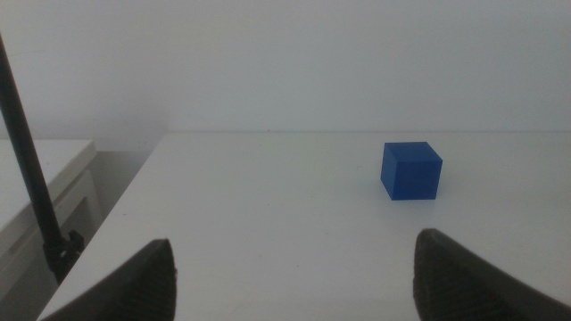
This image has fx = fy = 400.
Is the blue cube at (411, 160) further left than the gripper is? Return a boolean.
False

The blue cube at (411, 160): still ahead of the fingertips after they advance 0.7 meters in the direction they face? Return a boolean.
False

